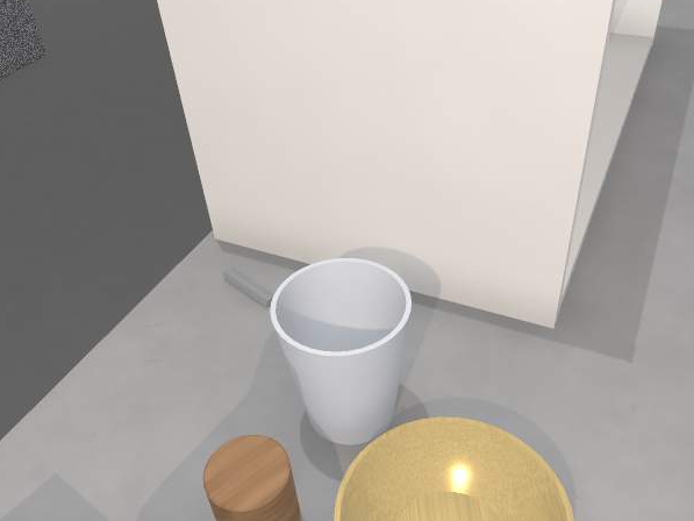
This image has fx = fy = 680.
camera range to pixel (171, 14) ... 46.2 cm.
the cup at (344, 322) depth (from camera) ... 43.3 cm.
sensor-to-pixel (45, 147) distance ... 217.5 cm.
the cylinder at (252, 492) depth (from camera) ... 34.2 cm.
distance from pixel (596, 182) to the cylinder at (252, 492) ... 40.9 cm.
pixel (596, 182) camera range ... 59.4 cm.
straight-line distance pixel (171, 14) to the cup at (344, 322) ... 23.8 cm.
